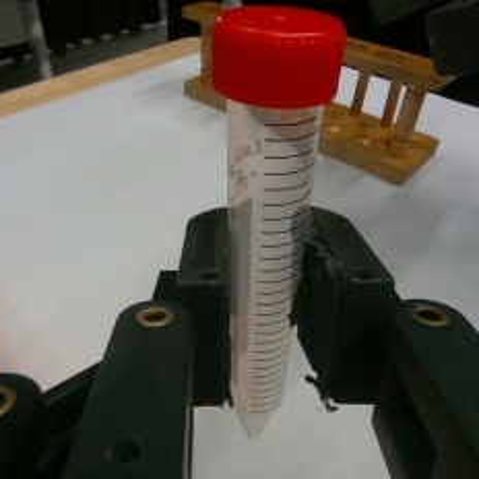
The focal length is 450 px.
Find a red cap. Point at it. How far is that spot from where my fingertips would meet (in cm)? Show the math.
Where the fingertips would meet: at (261, 262), depth ≈ 11.4 cm
Red cap: at (279, 44), depth ≈ 5.9 cm
Forward = object depth - fingertip depth = 5.9 - 11.4 = -5.5 cm
Right of the fingertips ≈ -0.2 cm
Down from the fingertips ≈ -3.2 cm
Straight-line distance = sqrt(forward^2 + right^2 + down^2) = sqrt((-5.5)^2 + (-0.2)^2 + (-3.2)^2) = 6.4 cm
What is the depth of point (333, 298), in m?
0.08
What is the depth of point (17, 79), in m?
1.96
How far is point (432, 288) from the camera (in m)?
0.27
